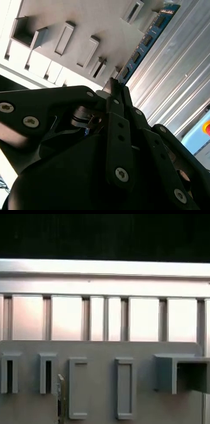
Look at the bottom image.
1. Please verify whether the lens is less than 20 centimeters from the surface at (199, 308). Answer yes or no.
No.
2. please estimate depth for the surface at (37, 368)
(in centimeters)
32.3 centimeters.
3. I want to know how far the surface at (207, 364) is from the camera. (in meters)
0.321 meters.
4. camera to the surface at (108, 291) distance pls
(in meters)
0.352 meters.
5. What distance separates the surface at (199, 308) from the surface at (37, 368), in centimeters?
17.9 centimeters.
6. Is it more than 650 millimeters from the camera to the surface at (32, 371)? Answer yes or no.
No.
